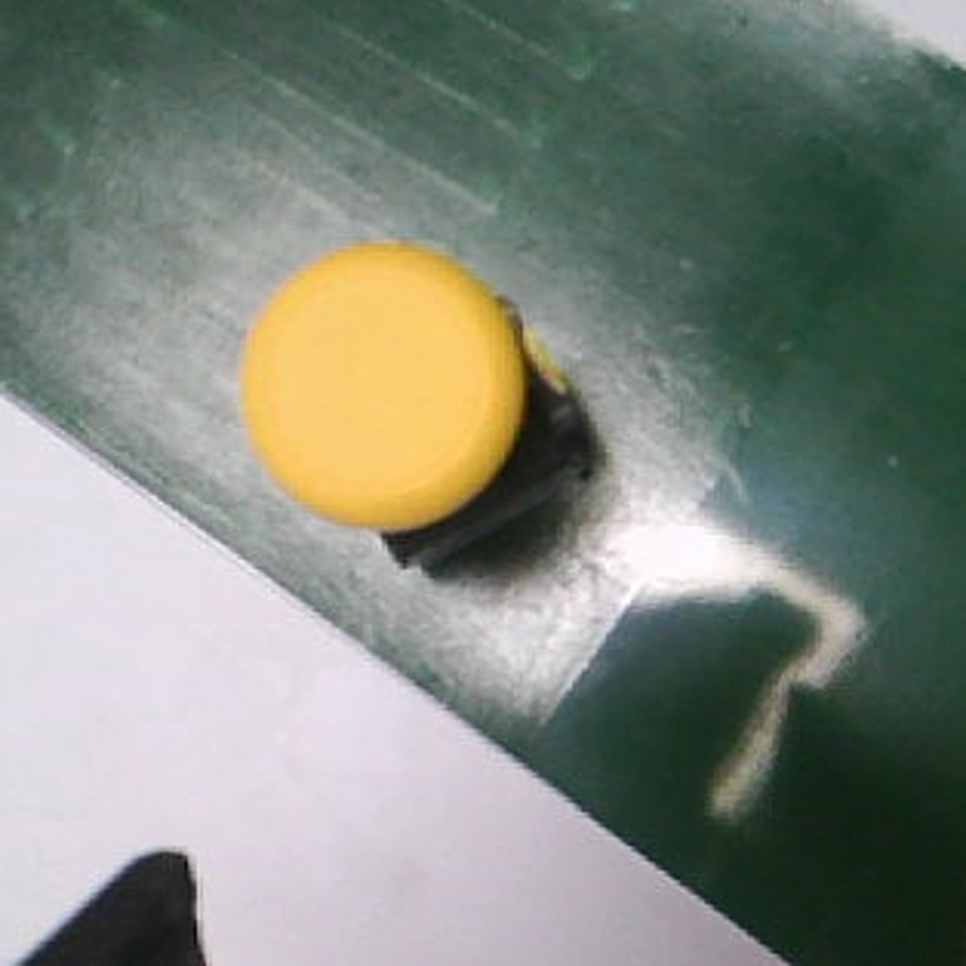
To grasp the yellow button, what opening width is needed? 3.4 centimetres
